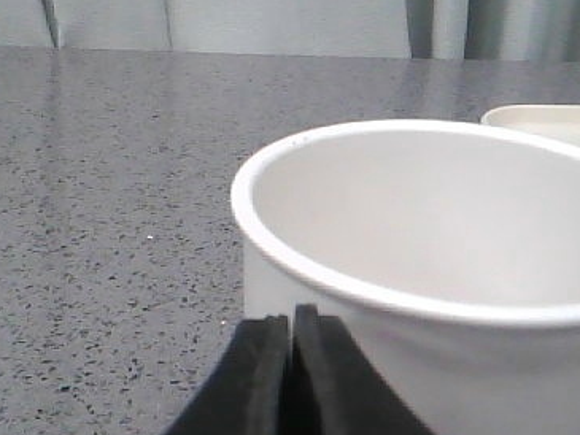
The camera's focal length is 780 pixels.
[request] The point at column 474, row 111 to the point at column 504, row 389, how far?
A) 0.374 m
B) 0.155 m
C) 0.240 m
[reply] A)
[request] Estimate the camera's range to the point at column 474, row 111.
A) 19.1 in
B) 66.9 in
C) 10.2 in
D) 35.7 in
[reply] A)
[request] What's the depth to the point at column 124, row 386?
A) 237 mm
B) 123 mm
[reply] A)
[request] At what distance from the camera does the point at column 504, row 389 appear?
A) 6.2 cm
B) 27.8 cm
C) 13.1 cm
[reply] C)
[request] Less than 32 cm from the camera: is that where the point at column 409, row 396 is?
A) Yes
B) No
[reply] A)
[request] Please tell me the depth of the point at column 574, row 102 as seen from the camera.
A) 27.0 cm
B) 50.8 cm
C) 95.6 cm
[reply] B)
